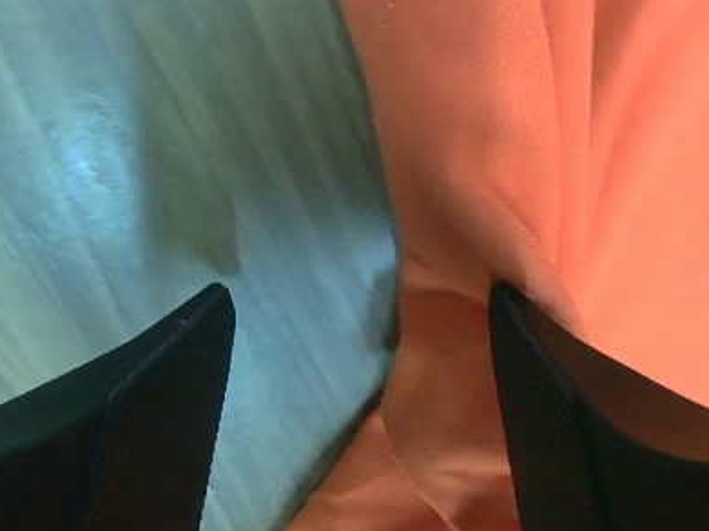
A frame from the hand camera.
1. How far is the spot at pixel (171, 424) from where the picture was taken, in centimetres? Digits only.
10.9
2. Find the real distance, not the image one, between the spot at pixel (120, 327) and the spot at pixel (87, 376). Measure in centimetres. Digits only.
6.6
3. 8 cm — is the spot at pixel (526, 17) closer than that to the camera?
No.
